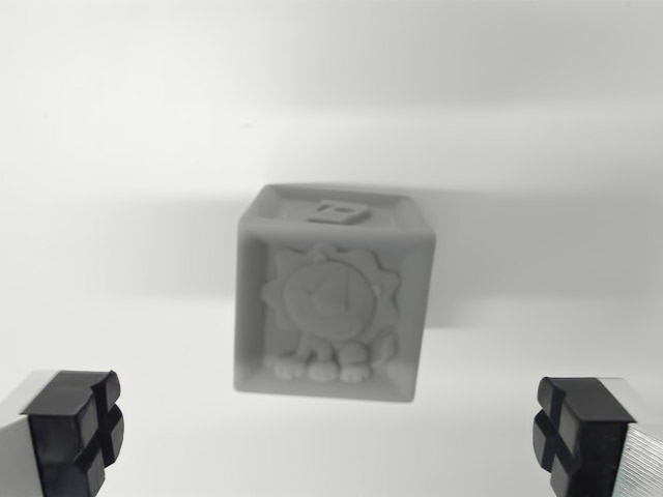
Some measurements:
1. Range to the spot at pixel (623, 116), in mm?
182
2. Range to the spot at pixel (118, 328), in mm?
207
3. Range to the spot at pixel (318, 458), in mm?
224
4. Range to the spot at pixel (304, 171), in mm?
188
